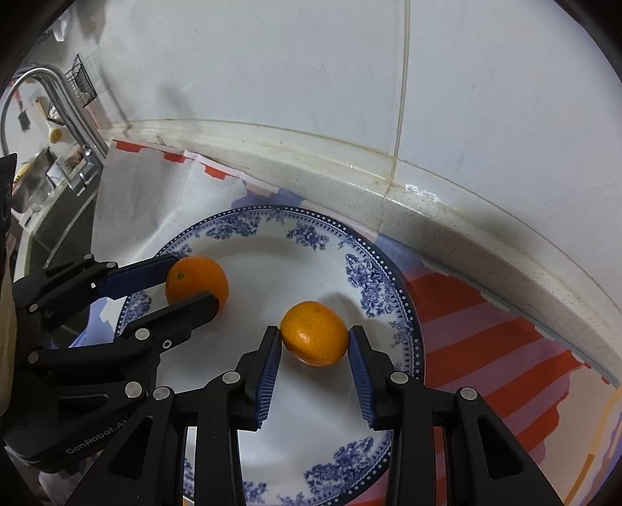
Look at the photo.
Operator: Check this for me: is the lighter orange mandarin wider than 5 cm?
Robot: No.
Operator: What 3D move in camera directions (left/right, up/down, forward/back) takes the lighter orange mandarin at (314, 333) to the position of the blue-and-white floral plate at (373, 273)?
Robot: Right by 3.6 cm, up by 2.6 cm, forward by 4.0 cm.
